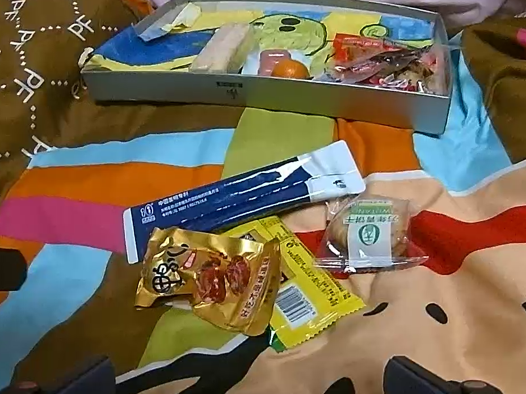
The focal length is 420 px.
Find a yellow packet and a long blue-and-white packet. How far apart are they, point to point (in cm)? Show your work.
Yellow packet: at (312, 295), depth ≈ 23.6 cm
Long blue-and-white packet: at (240, 199), depth ≈ 28.9 cm
Difference across the image ≈ 7.4 cm
Depth difference = 28.9 − 23.6 = 5.3 cm
Total distance = √(difference across the image² + depth difference²) = √(7.4² + 5.3²) = 9.1 cm
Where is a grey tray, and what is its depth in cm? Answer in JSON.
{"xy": [246, 93], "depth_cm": 33.6}
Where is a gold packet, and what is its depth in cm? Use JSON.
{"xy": [212, 278], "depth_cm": 25.3}
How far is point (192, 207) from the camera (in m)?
0.294
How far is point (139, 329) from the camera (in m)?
0.240
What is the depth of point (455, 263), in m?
0.224
